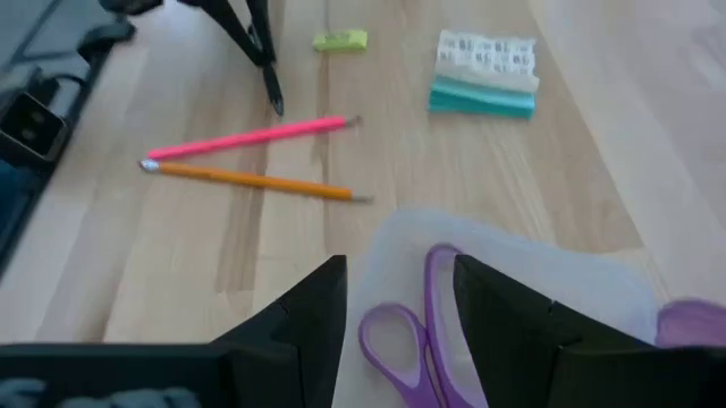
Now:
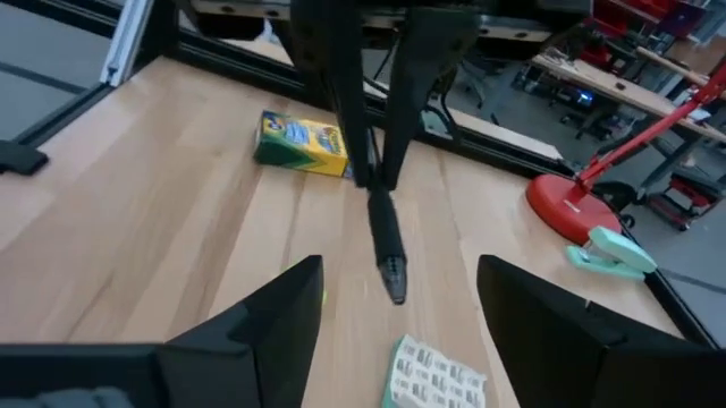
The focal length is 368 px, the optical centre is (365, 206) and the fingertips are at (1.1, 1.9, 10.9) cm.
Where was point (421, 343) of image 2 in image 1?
[460, 34]
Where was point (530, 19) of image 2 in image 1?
out of view
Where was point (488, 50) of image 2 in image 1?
out of view
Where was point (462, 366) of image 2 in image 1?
[507, 40]
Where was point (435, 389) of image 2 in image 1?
[479, 63]
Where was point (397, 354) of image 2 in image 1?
[438, 49]
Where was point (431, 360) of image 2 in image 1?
[473, 45]
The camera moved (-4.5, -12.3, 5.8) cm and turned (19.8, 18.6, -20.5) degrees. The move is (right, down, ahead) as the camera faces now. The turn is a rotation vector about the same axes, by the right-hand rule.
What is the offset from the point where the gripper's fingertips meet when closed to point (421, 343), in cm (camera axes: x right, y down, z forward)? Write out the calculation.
Same point in image 1: (460, 34)
Lens distortion: small
Without the rotation = (460, 34) rotated by (-19.8, -18.6, 20.5) degrees = (363, 193)
Disparity in y = 193 - 343 = -150 px
Pixels from centre = 193 - 206 = -13 px
Depth = (focal length * move down - pixels from centre * move ahead) / disparity = (368 * (-12.3) - (-13) * 5.8) / (-150) = (-4526.4 - (-75.4)) / (-150) = -4451 / (-150) = 29.7 cm
Right of the camera = (x - centre x) * depth / focal length = (421 - 365) * 29.7 / 368 = 4.5 cm
Down from the camera = (y - centre y) * depth / focal length = (343 - 206) * 29.7 / 368 = 11.1 cm
Offset = (right, down, depth) - fingertips = (4.5, 11.1, 29.7) - (1.1, 1.9, 10.9) = (3.4, 9.2, 18.8) cm
If I closed now, would that point be between the fingertips? no
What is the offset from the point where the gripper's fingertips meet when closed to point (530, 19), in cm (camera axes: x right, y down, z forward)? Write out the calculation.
Same point in image 1: out of view, so can't triangulate
Depth by eye ≈ 17.3 cm
Right of the camera = (x - centre x) * depth / focal length = (530 - 365) * 17.3 / 368 = 7.8 cm
Down from the camera = (y - centre y) * depth / focal length = (19 - 206) * 17.3 / 368 = -8.8 cm
Offset = (right, down, depth) - fingertips = (7.8, -8.8, 17.3) - (1.1, 1.9, 10.9) = (6.7, -10.7, 6.4) cm
If I closed now, would that point be between the fingertips? no
